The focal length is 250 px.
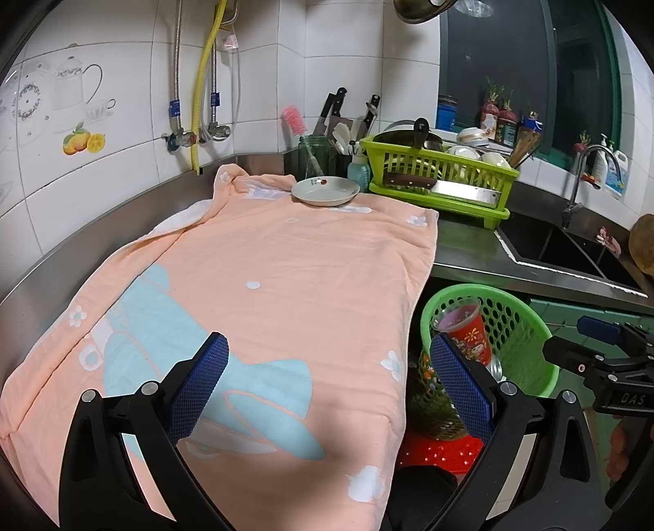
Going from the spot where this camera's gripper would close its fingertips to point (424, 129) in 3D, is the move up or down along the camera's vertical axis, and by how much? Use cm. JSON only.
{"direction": "up", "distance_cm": 29.3}

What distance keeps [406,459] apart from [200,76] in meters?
0.95

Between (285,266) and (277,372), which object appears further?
(285,266)

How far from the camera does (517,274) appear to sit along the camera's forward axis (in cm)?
41.5

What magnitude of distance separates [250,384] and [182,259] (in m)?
0.30

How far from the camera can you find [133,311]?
295 mm

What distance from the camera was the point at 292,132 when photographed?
2.228 ft

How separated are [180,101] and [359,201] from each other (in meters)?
0.53

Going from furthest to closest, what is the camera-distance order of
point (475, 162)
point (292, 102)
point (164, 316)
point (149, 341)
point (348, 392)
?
point (292, 102) → point (475, 162) → point (164, 316) → point (149, 341) → point (348, 392)

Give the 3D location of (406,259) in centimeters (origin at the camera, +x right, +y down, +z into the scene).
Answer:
(13.9, -0.7, 43.6)

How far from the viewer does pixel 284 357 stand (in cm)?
26.0

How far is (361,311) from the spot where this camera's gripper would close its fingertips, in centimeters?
20.2

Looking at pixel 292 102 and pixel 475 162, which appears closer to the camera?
pixel 475 162

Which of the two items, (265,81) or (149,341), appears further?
(265,81)

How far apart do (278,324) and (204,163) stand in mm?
553

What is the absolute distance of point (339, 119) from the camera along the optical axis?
0.80 meters

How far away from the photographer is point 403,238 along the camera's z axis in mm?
483

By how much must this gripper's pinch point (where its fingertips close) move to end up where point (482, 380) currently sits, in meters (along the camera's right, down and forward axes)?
(0.052, 0.005, -0.063)

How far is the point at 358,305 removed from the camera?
335 millimetres

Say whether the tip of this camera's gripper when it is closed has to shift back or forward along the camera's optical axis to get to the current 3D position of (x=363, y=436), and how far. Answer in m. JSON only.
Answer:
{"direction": "forward", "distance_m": 0.057}

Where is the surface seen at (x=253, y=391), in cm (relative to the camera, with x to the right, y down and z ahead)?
(-7.6, 12.8, 22.3)

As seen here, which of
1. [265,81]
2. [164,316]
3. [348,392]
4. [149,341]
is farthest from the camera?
[265,81]

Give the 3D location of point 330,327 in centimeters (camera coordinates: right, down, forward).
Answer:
(0.2, 7.8, 30.1)

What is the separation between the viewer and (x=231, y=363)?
9.76 inches

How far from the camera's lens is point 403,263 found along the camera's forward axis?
43.4 cm

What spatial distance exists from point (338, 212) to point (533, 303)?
509mm

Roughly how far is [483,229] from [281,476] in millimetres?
683
